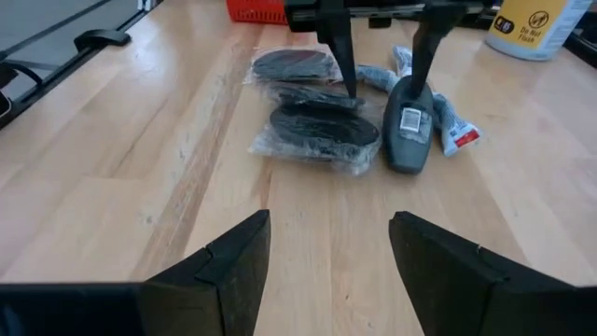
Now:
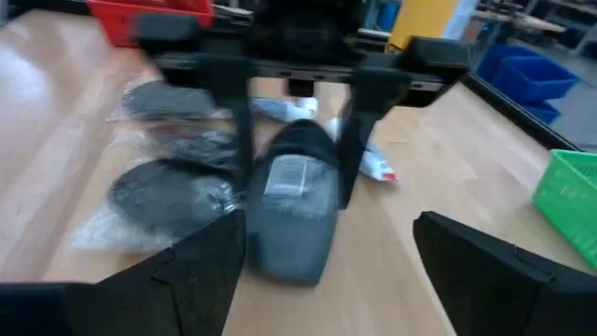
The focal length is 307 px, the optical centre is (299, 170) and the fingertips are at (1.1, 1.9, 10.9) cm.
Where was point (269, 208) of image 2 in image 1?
[401, 135]
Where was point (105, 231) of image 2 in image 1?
[271, 144]
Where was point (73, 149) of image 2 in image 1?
[216, 100]
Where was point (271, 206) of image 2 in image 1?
[402, 135]
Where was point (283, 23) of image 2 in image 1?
out of view
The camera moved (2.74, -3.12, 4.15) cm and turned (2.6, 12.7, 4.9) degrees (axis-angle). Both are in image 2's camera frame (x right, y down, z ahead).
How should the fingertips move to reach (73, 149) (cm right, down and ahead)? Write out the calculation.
Match in image 1: (216, 100)
Lens distortion: small
Without the rotation = (216, 100) rotated by (-2.6, -12.7, -4.9) degrees = (132, 120)
Disparity in x = 132 - 73 = 59 px
Pixels from centre = 132 - 299 = -167 px
Depth = (focal length * move right - pixels from centre * move ahead) / disparity = (307 * 2.74 - (-167) * 4.15) / 59 = (841.18 - (-693.05)) / 59 = 1534.23 / 59 = 26.0 cm
Right of the camera: about -19.5 cm
Down from the camera: about -1.7 cm
Offset = (right, down, depth) - fingertips = (-19.5, -1.7, 26.0) - (1.1, 1.9, 10.9) = (-20.6, -3.6, 15.1) cm
Between the fingers? no
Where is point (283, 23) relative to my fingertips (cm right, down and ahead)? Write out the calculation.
Match in image 1: out of view, so can't triangulate
Depth by eye: about 15.4 cm
Right of the camera = (x - centre x) * depth / focal length = (283 - 299) * 15.4 / 307 = -0.8 cm
Down from the camera = (y - centre y) * depth / focal length = (23 - 170) * 15.4 / 307 = -7.4 cm
Offset = (right, down, depth) - fingertips = (-0.8, -7.4, 15.4) - (1.1, 1.9, 10.9) = (-1.9, -9.3, 4.5) cm
Between the fingers? no
